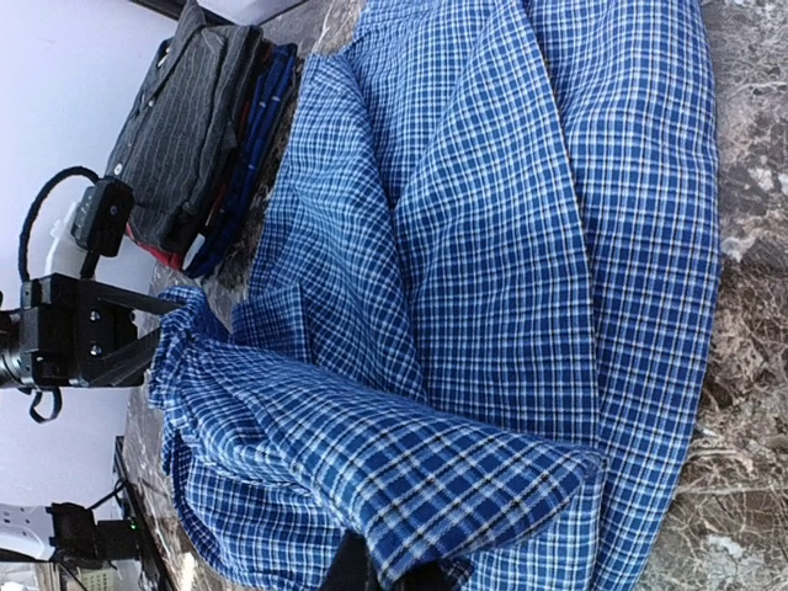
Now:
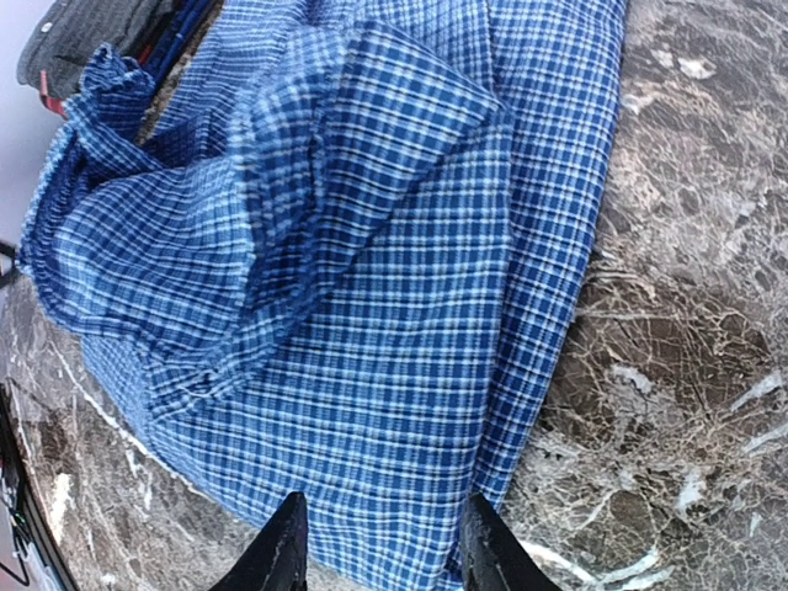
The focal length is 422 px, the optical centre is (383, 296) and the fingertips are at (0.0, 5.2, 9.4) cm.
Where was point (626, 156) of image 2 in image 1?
[729, 319]
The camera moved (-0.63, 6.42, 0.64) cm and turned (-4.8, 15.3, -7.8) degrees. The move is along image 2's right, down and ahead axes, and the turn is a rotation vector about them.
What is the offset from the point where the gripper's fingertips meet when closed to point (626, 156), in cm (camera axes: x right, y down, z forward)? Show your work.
In image 1: (729, 319)
Lens distortion: too large to triangulate
Estimated depth: about 13.6 cm
Right of the camera: about 9.2 cm
Down from the camera: about -5.3 cm
From the fingertips = (right, down, depth) - fingertips = (9.2, -5.3, 13.6) - (0.0, 5.2, 9.4) = (9.2, -10.5, 4.2) cm
Would closing now pinch that exact spot? no
